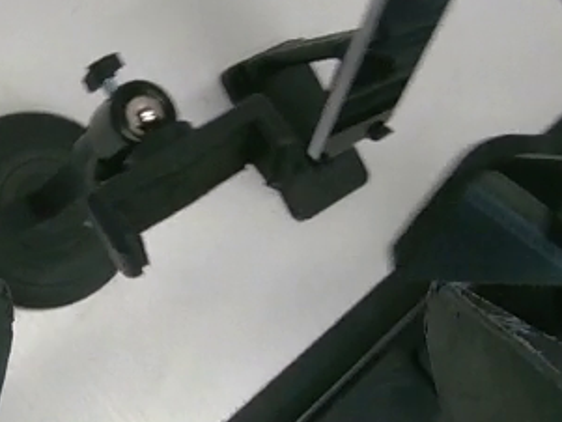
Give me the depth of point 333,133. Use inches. 17.0 inches
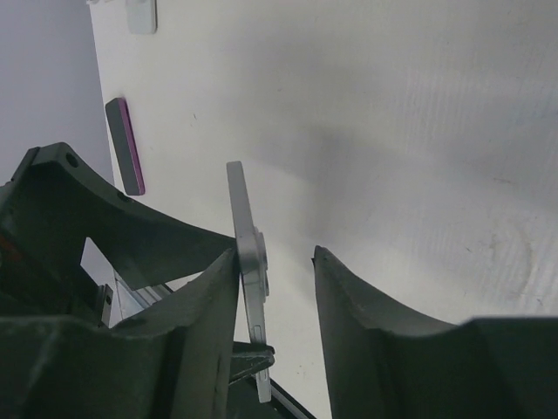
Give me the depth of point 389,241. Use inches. 9.1 inches
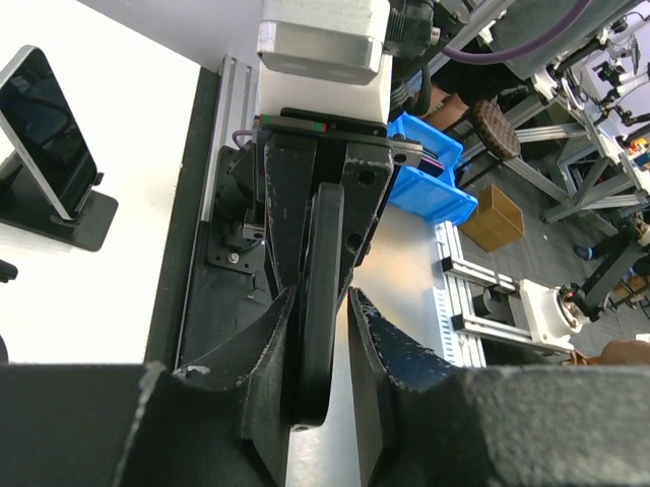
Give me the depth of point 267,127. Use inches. 7.0 inches
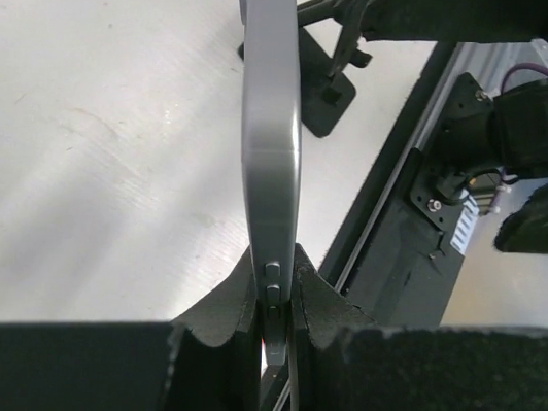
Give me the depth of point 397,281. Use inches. 16.6 inches
